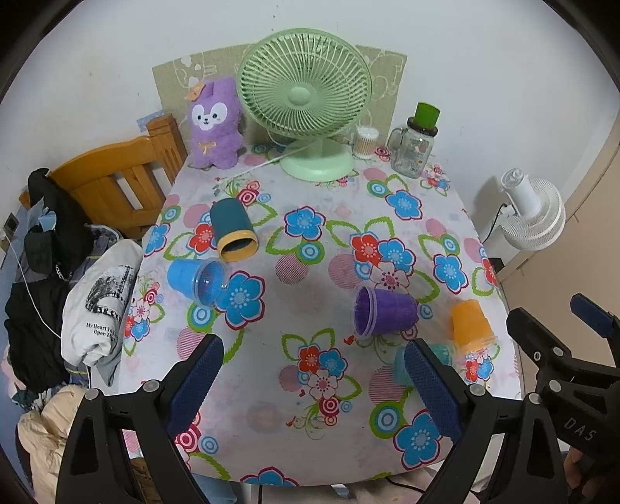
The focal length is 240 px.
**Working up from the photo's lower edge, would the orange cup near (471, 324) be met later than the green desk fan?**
No.

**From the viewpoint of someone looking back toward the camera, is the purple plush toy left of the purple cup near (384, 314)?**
No.

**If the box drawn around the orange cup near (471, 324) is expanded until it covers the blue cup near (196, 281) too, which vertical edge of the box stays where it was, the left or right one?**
Right.

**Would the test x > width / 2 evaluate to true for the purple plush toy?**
No.

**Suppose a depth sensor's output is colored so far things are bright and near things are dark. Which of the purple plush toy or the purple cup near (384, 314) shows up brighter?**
The purple plush toy.

